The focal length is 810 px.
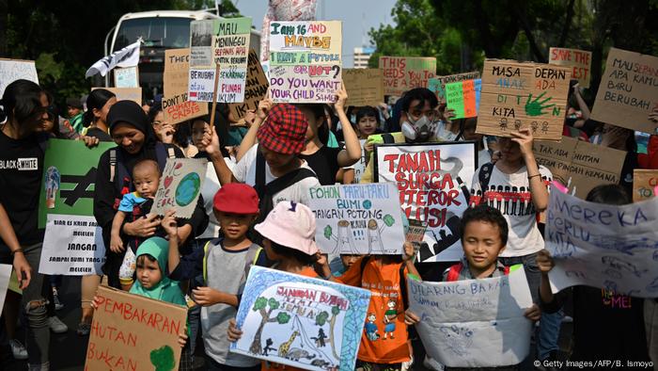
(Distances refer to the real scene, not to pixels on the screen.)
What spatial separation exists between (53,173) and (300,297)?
8.35 feet

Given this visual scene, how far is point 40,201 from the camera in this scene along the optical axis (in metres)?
5.54

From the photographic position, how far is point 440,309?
4059mm

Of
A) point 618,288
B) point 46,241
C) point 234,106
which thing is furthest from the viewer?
point 234,106

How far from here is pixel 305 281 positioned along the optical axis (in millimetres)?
3996

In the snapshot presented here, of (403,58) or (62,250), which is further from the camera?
(403,58)

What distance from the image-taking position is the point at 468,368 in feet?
13.3

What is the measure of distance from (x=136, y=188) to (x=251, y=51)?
220 cm

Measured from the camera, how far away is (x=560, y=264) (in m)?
3.75

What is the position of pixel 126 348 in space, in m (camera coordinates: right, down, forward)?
(-1.11, 0.89, 4.41)

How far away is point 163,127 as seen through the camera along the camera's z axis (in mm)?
7312

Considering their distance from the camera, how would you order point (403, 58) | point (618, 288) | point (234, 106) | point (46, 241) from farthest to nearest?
point (403, 58) → point (234, 106) → point (46, 241) → point (618, 288)

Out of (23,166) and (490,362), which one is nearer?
(490,362)

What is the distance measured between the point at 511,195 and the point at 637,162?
5.56 ft

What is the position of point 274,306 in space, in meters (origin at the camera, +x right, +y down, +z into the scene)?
(-0.27, 0.60, 3.98)

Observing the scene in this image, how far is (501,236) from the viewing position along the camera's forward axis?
420cm

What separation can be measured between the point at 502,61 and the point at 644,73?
5.10 feet

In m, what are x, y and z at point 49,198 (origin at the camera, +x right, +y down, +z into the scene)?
(-1.96, 0.09, 5.64)

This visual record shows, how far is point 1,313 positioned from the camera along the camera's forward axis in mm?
4906

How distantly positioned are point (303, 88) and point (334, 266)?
131 centimetres

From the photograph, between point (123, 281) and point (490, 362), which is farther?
point (123, 281)

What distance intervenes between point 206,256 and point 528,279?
2.21m

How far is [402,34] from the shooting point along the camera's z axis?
72188mm
